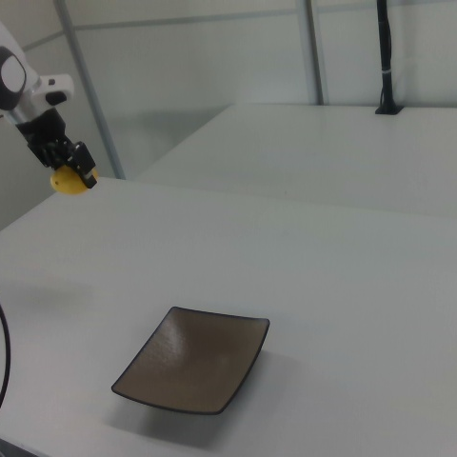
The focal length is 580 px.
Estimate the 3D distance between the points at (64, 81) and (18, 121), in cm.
10.3
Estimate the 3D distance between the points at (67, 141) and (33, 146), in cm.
5.8
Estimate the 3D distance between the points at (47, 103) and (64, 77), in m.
0.060
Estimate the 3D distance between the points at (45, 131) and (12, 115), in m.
0.059
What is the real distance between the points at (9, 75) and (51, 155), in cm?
23.2
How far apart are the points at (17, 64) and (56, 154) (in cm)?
19.3
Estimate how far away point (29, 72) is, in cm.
96.9
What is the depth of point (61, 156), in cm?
106.4
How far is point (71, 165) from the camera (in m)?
1.075
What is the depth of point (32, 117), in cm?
98.8
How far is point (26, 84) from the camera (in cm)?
96.1
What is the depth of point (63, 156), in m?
1.066
